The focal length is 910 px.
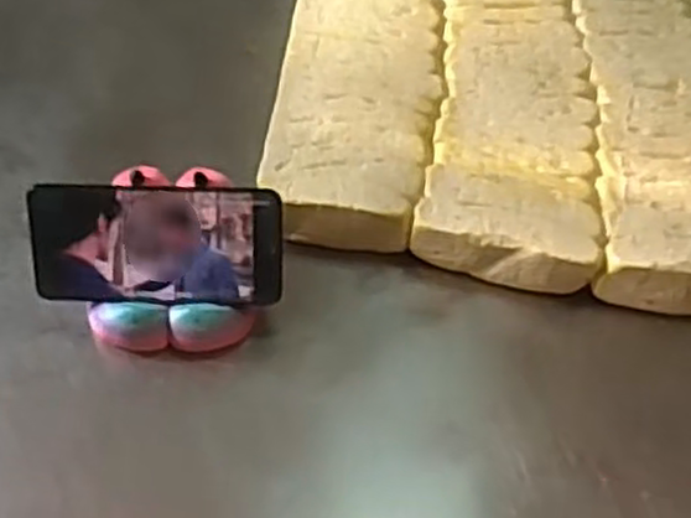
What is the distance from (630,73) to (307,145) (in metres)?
0.267

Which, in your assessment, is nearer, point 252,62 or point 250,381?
point 250,381

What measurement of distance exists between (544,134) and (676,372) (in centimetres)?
19.7

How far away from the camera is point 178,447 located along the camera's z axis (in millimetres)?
561

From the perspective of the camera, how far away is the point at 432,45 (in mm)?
756

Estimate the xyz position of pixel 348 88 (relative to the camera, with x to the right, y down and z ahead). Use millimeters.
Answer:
(1, -126, 713)

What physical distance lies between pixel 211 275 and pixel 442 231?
162 millimetres

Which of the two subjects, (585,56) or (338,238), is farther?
(585,56)

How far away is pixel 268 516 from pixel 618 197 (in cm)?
33.2

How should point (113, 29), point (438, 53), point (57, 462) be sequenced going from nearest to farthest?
point (57, 462)
point (438, 53)
point (113, 29)

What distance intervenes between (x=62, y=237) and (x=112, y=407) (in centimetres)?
11.4

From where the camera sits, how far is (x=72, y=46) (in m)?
0.811

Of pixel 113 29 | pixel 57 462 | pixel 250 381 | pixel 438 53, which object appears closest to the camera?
pixel 57 462

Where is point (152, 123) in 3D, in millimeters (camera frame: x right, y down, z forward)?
(-159, -109, 764)

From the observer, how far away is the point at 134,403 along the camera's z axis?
58.4 cm

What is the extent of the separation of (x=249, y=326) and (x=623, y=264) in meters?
0.256

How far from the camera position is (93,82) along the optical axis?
2.569 ft

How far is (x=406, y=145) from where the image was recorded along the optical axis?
681mm

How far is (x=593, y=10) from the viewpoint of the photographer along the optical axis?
2.610 feet

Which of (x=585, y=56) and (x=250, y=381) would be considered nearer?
(x=250, y=381)

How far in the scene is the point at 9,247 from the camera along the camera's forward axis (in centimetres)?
67.0

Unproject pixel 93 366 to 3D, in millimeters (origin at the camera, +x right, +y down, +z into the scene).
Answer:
(-170, 73, 603)

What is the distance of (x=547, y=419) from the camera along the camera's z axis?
59.6 centimetres
